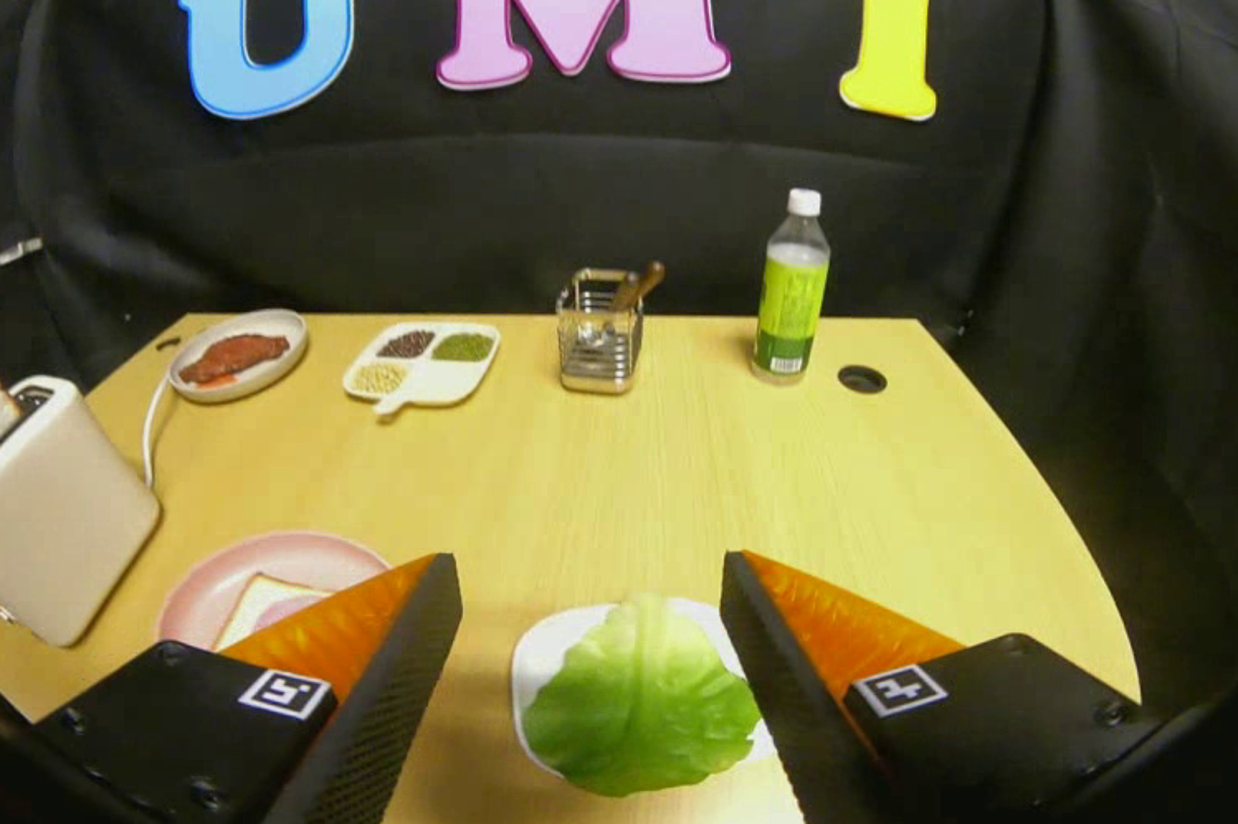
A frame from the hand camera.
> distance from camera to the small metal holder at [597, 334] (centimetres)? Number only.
51.6
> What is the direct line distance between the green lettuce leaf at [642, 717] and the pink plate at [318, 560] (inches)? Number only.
9.6
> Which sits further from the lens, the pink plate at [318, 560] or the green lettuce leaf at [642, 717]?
pink plate
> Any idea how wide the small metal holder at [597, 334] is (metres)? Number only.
0.082
